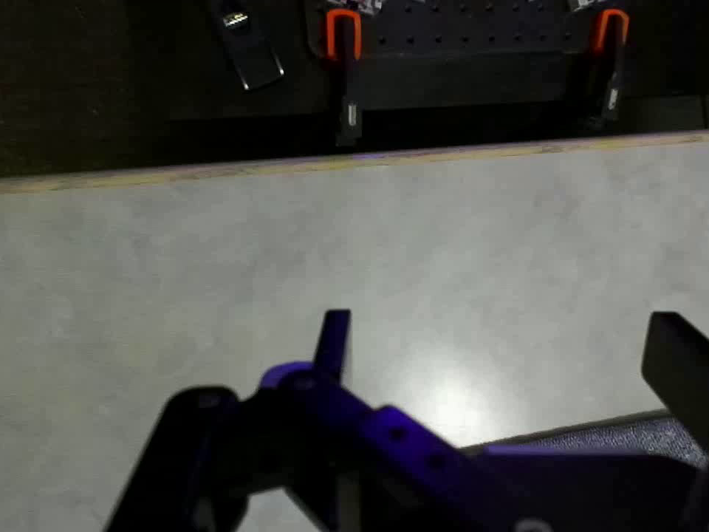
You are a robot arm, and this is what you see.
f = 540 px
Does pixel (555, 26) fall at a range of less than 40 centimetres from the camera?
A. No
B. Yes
A.
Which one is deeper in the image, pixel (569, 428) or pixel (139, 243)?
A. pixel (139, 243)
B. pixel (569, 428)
B.
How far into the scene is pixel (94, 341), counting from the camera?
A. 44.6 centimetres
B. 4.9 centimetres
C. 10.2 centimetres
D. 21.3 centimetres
A.
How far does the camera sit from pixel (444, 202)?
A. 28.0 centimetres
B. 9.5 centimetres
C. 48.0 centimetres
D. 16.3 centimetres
C.
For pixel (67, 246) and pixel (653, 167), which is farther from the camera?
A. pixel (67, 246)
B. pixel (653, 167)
B.
